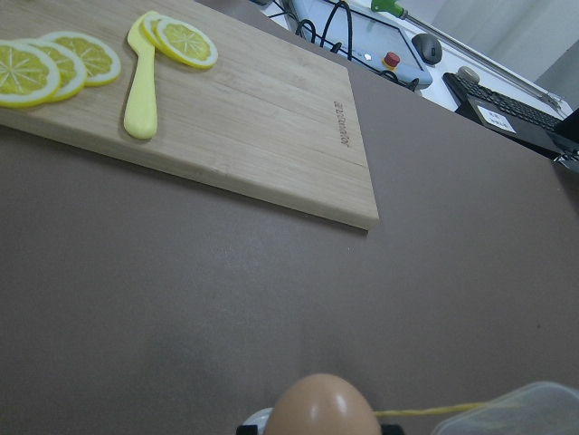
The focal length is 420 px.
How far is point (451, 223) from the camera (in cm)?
43.4
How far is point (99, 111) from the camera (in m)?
0.289
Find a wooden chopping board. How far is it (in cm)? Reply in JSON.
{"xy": [262, 126], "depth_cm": 36.2}
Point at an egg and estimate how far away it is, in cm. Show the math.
Pixel: (320, 405)
Edges: (275, 404), (368, 404)
Apparent size = 368 - 275 = 93 px
Real size: about 3.4 cm
Depth = focal length * real size / apparent size = 420 * 3.4 / 93 = 15.4 cm
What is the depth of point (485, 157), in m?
0.573
